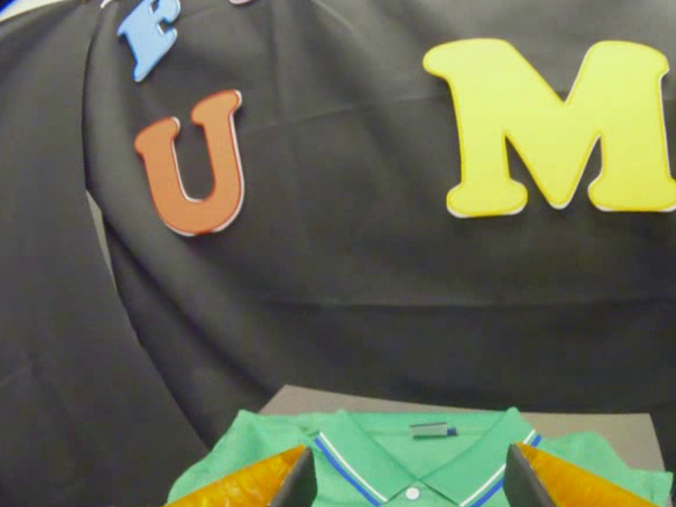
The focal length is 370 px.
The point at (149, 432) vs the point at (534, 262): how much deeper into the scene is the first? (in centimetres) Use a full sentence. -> Taking the point at (534, 262) as the reference, the point at (149, 432) is farther away by 29.1 centimeters.
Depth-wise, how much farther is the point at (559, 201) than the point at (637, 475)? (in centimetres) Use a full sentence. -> Along the depth axis, the point at (559, 201) lies beyond the point at (637, 475) by 31.0 centimeters.
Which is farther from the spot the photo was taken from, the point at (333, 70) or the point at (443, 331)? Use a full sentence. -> Of the point at (333, 70) and the point at (443, 331), the camera is farther from the point at (443, 331).
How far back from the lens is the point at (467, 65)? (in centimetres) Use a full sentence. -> The point at (467, 65) appears at a camera distance of 43.9 centimeters.
